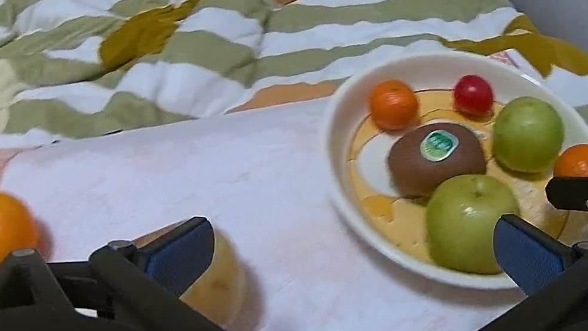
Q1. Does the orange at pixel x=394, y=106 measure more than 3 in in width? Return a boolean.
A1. false

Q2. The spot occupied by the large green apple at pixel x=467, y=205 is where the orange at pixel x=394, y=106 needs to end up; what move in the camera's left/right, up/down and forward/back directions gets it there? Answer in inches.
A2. right: 1.2 in, then down: 2.2 in, then back: 3.3 in

